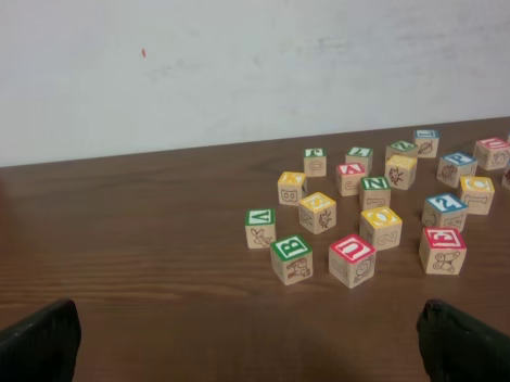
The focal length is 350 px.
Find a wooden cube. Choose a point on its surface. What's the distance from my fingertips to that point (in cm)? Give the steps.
Where the fingertips would meet: pixel (242, 320), depth ~ 9.5 cm
Wooden cube: pixel (353, 253), depth ~ 30.6 cm
Forward = object depth - fingertip depth = 30.6 - 9.5 = 21.1 cm
Right of the fingertips ~ 9.4 cm
Down from the fingertips ~ 1.6 cm
Distance = sqrt(forward**2 + right**2 + down**2) = sqrt(21.1**2 + 9.4**2 + 1.6**2) = 23.2 cm
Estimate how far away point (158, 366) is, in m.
0.270
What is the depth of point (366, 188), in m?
0.391
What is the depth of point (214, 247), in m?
0.383
